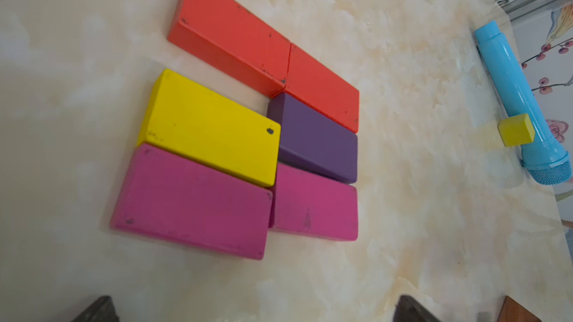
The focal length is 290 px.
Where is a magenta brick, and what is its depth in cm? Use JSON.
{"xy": [182, 203], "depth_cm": 10.4}
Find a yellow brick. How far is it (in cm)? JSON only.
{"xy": [196, 123], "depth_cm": 11.4}
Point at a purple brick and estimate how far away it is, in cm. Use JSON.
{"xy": [318, 146], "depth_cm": 15.4}
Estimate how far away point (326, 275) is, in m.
0.158
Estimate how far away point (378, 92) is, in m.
0.230
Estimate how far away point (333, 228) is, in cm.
14.8
